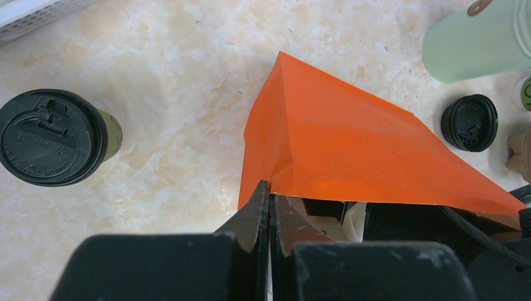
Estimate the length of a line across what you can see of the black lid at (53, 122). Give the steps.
Physical size ~ 8.6 cm
Endpoints: (53, 89), (53, 185)
Size in the image = 185 - 89 = 96 px
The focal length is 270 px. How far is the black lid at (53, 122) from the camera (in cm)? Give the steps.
Distance from the camera = focal length * physical size / size in the image = 270 * 8.6 / 96 = 24.2 cm
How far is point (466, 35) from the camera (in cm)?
36.3
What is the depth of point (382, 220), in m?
0.182
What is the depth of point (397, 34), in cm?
42.5
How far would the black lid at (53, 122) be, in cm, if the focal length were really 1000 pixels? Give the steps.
Distance from the camera = focal length * physical size / size in the image = 1000 * 8.6 / 96 = 89.6 cm
